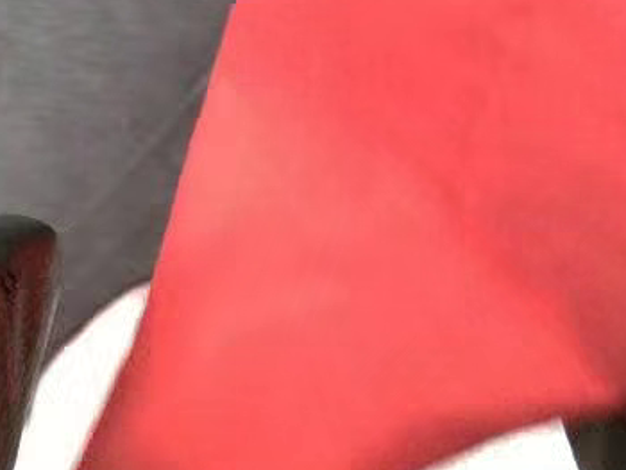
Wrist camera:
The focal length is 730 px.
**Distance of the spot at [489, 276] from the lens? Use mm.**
74 millimetres.

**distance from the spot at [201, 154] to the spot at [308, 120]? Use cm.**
1.7 centimetres.

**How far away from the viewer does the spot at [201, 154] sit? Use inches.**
3.8 inches.

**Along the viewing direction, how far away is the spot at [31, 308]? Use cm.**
8.4 centimetres.

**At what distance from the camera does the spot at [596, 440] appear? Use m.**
0.082 metres.

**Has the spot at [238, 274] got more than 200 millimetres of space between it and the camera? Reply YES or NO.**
NO.

